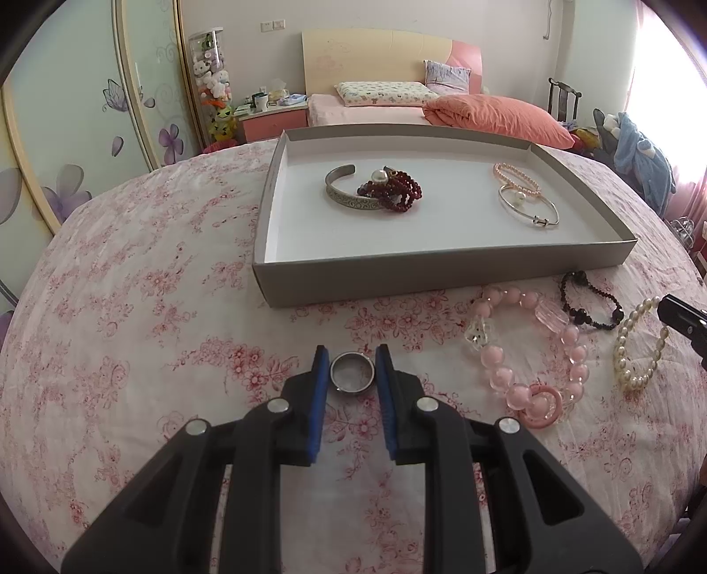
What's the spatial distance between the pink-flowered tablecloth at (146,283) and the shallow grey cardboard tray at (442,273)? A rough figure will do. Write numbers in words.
Two hundred four millimetres.
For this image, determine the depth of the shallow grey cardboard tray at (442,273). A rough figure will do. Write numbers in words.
One hundred thirty-nine millimetres.
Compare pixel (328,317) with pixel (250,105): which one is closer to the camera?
Pixel (328,317).
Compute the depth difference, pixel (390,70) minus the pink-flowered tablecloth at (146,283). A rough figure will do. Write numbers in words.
One thousand three hundred ninety-nine millimetres.
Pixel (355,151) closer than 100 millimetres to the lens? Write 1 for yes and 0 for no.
0
